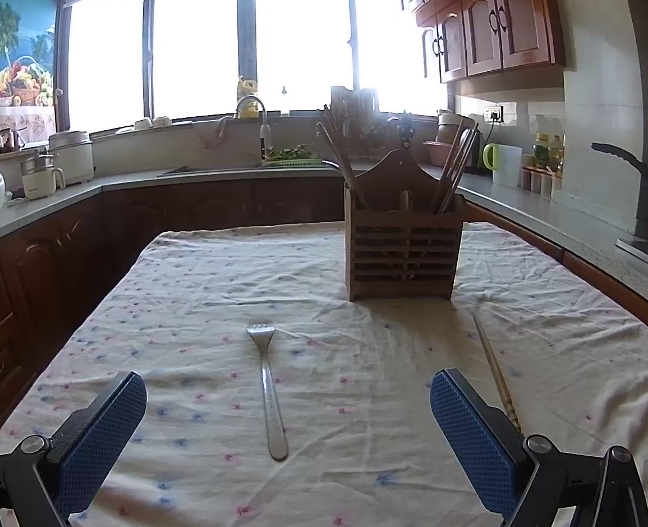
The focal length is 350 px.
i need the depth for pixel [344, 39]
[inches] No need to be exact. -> Approx. 73 inches
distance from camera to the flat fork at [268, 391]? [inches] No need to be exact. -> Approx. 11 inches
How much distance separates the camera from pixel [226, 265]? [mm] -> Approx. 539 millimetres
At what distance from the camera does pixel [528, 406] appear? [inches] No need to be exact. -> Approx. 10 inches
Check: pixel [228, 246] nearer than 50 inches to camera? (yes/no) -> Yes
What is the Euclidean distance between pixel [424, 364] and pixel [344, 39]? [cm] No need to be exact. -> Approx. 216 centimetres
